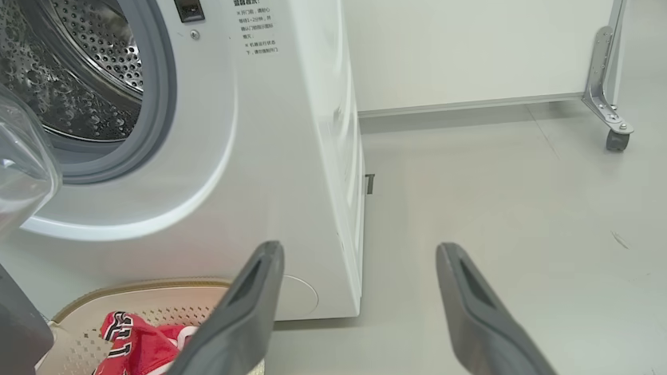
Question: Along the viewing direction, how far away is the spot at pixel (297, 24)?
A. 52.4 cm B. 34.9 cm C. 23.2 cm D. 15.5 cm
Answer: B

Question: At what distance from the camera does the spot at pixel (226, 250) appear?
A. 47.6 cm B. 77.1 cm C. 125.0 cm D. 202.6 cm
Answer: A

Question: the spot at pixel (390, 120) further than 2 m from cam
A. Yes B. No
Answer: B

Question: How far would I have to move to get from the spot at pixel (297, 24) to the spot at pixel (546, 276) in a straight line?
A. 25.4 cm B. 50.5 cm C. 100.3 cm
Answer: B

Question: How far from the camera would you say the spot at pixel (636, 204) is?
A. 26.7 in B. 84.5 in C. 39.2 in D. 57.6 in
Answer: A

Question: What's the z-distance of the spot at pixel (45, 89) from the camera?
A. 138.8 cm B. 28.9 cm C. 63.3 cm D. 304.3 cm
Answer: C

